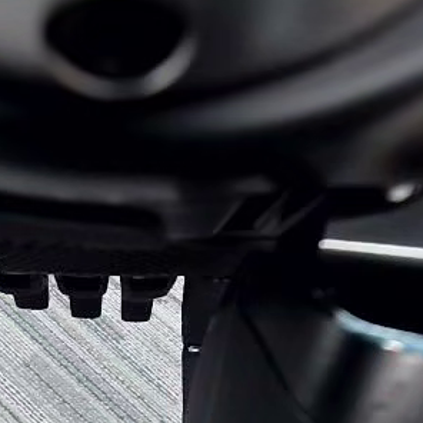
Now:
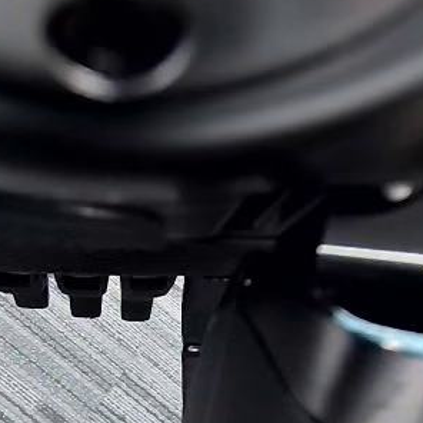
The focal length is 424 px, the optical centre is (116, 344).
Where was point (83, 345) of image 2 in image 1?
[120, 388]
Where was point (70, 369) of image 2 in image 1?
[105, 412]
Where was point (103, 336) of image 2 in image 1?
[142, 380]
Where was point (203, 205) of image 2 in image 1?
on the gripper
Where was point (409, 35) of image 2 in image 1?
on the gripper
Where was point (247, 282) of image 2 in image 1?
on the gripper
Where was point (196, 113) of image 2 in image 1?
on the gripper
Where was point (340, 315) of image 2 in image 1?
on the gripper
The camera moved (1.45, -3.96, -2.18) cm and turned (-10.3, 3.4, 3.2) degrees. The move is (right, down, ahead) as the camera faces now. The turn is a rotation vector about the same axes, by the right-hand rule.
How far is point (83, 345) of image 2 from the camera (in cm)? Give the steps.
In image 1: (120, 388)
Lens distortion: small
With the camera's turn undone = (120, 388) rotated by (10.3, -3.4, -3.2) degrees = (95, 312)
Shift in y = 312 − 345 = -33 px
Pixels from centre = 312 − 344 = -32 px
Depth = (focal length × move down − pixels from centre × move ahead) ÷ shift = (424 × (-3.96) − (-32) × (-2.18)) ÷ (-33) = (-1679.04 − 69.76) ÷ (-33) = -1748.8 ÷ (-33) = 53.0 cm
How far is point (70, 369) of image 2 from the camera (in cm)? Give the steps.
In image 1: (105, 412)
Lens distortion: small
With the camera's turn undone = (105, 412) rotated by (10.3, -3.4, -3.2) degrees = (82, 337)
Shift in y = 337 − 369 = -32 px
Pixels from centre = 337 − 344 = -7 px
Depth = (focal length × move down − pixels from centre × move ahead) ÷ shift = (424 × (-3.96) − (-7) × (-2.18)) ÷ (-32) = (-1679.04 − 15.26) ÷ (-32) = -1694.3 ÷ (-32) = 52.9 cm
